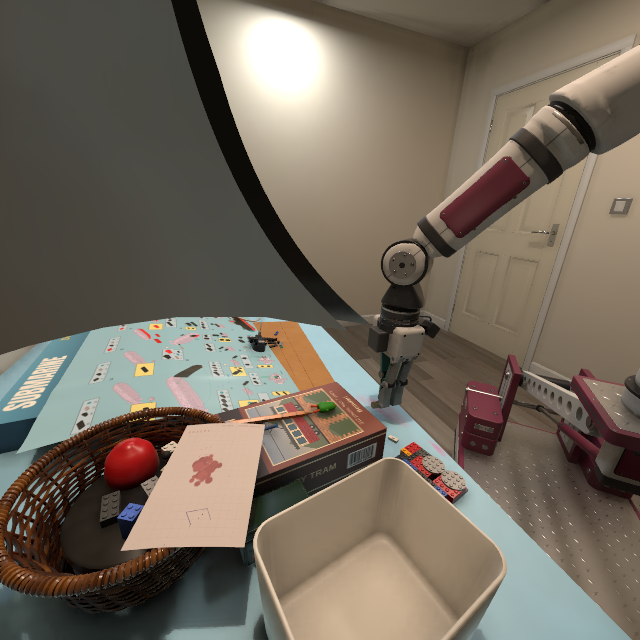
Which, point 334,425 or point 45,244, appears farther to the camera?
point 334,425

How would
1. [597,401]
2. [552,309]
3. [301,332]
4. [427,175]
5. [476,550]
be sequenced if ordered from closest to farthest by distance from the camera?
[476,550], [597,401], [301,332], [552,309], [427,175]

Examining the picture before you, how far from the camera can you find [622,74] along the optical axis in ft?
0.970

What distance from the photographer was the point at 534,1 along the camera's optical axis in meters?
1.980

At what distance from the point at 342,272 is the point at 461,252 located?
3.663 feet

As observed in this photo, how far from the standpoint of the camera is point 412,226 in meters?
2.945

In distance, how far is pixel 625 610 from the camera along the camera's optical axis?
0.711 meters

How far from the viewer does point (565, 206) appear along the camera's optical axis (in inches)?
77.87

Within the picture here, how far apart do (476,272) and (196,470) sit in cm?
287.0

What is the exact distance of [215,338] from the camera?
0.789 meters

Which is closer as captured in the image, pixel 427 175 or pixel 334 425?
pixel 334 425

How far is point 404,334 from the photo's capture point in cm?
46.7

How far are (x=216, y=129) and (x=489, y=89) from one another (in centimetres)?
331.3

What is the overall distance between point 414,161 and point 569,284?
1618mm

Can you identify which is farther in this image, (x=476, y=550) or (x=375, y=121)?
(x=375, y=121)

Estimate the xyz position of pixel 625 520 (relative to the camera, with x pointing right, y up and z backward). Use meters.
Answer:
(0.943, -0.619, -0.927)

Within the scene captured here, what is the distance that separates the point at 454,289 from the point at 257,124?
2.211 meters

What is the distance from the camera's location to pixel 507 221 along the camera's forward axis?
2.362m

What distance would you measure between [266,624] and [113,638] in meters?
0.136

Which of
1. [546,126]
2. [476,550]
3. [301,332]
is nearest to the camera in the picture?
[476,550]

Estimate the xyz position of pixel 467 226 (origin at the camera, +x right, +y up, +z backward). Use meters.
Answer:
(0.195, 0.124, -0.397)

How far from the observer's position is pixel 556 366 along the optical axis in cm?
210.9

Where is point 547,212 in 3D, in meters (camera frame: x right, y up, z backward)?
(1.583, 0.748, -2.090)
